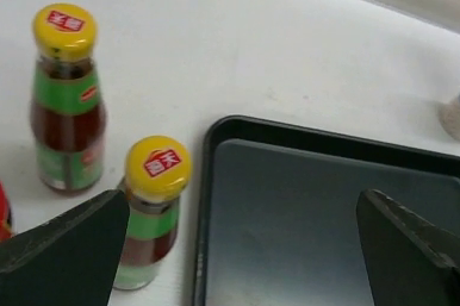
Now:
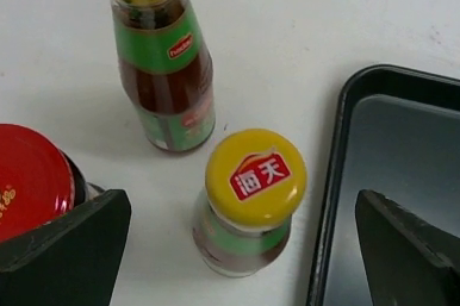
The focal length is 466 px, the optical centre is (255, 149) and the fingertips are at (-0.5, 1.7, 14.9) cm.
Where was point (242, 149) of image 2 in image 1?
[148, 148]
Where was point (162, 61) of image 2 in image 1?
[72, 105]
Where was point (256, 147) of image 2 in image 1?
[158, 145]
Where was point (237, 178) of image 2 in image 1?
[147, 164]
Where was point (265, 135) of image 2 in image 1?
[163, 139]
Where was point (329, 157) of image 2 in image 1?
[200, 188]
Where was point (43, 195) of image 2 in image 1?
out of view
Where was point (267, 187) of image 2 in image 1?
[168, 169]
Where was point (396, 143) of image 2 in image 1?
[250, 175]
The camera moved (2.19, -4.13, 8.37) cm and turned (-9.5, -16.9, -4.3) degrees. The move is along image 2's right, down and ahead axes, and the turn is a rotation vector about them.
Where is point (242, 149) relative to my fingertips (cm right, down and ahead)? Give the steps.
In image 1: (148, 148)
Lens distortion: small
Without the rotation = (148, 148) rotated by (9.5, 16.9, 4.3) degrees = (290, 68)
Parallax in y = 68 - 149 = -81 px
Pixels from centre = 68 - 149 = -81 px
Depth = (focal length × move down - pixels from centre × move ahead) / parallax = (466 × (-4.13) - (-81) × 8.37) / (-81) = (-1924.58 - (-677.97)) / (-81) = -1246.61 / (-81) = 15.4 cm
Right of the camera = (x - centre x) × depth / focal length = (242 - 255) × 15.4 / 466 = -0.4 cm
Down from the camera = (y - centre y) × depth / focal length = (149 - 149) × 15.4 / 466 = 0.0 cm
From the fingertips = (right, down, depth) - fingertips = (-0.4, 0.0, 15.4) - (-0.5, 1.7, 14.9) = (0.1, -1.7, 0.5) cm
Between the fingers? no
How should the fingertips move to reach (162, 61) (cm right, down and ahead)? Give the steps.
In image 1: (72, 105)
Lens distortion: small
Without the rotation = (72, 105) rotated by (9.5, 16.9, 4.3) degrees = (221, 22)
Parallax in x = 221 - 162 = 59 px
Pixels from centre = 221 - 255 = -34 px
Depth = (focal length × move right - pixels from centre × move ahead) / parallax = (466 × 2.19 - (-34) × 8.37) / 59 = (1020.54 - (-284.58)) / 59 = 1305.12 / 59 = 22.1 cm
Right of the camera = (x - centre x) × depth / focal length = (162 - 255) × 22.1 / 466 = -4.4 cm
Down from the camera = (y - centre y) × depth / focal length = (61 - 149) × 22.1 / 466 = -4.2 cm
From the fingertips = (right, down, depth) - fingertips = (-4.4, -4.2, 22.1) - (-0.5, 1.7, 14.9) = (-3.9, -5.9, 7.2) cm
Between the fingers? no
